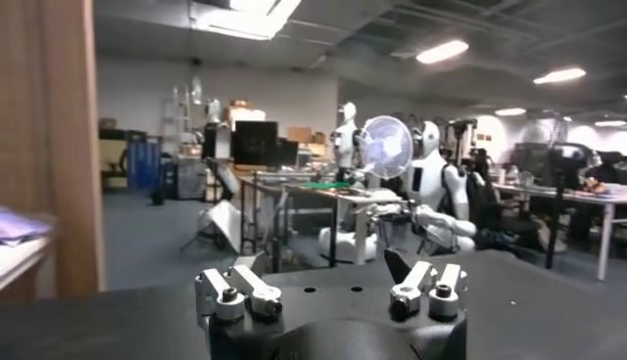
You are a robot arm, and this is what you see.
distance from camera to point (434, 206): 81.9 inches
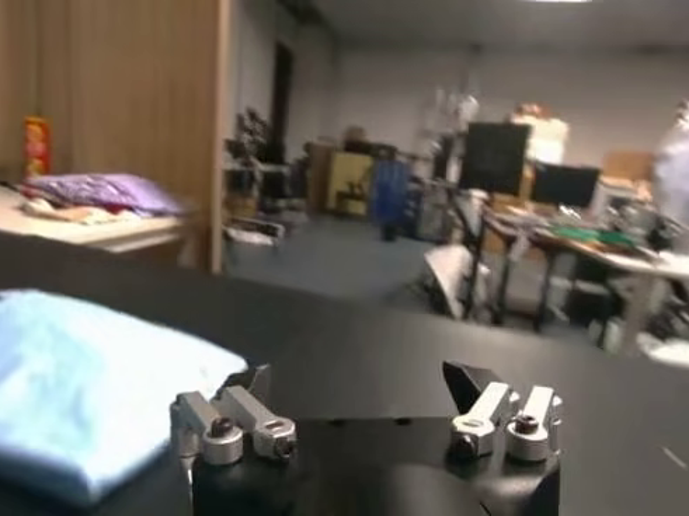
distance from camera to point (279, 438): 5.7 inches
